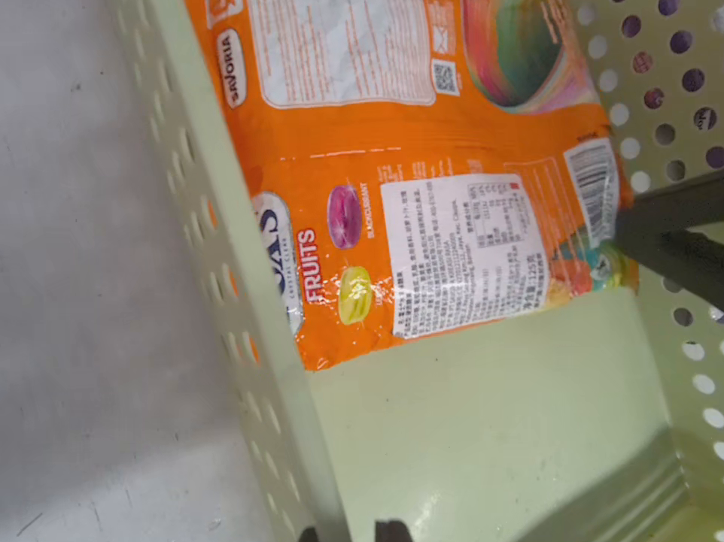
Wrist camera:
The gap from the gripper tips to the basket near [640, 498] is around 7.9 inches.
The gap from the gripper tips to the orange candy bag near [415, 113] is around 5.1 inches.
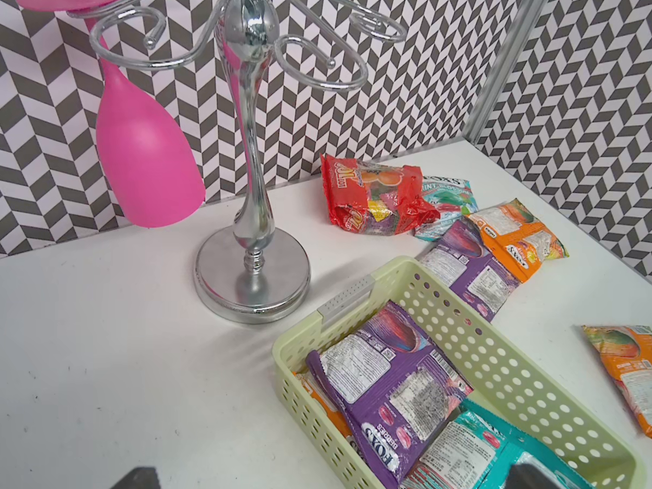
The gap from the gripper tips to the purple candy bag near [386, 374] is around 11.3 inches.
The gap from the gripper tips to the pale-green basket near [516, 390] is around 14.2 inches.
